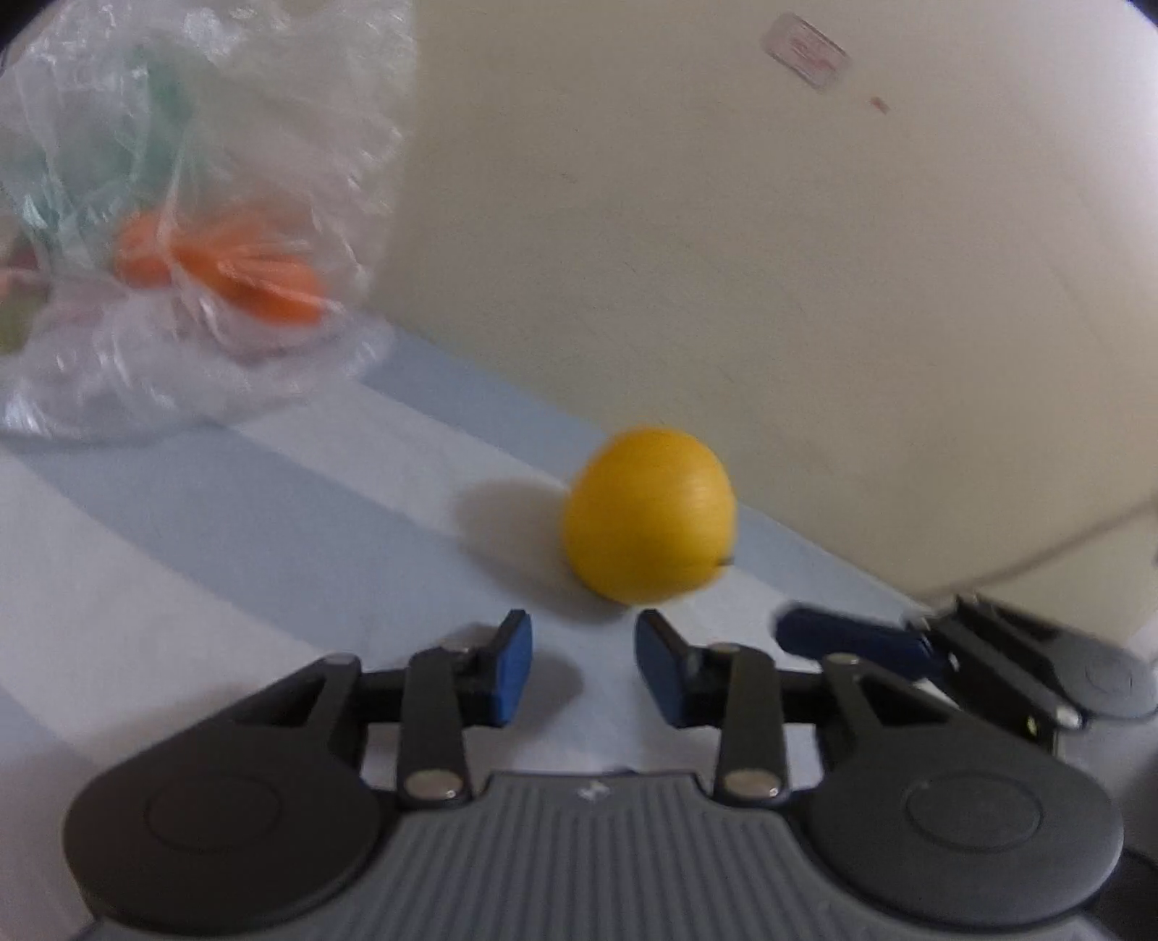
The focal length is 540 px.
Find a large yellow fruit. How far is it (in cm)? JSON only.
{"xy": [649, 520], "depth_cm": 16.2}
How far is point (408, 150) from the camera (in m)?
0.185
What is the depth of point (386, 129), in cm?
16.4
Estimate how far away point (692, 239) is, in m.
0.212
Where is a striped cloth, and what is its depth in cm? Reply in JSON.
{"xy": [380, 517], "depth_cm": 17.3}
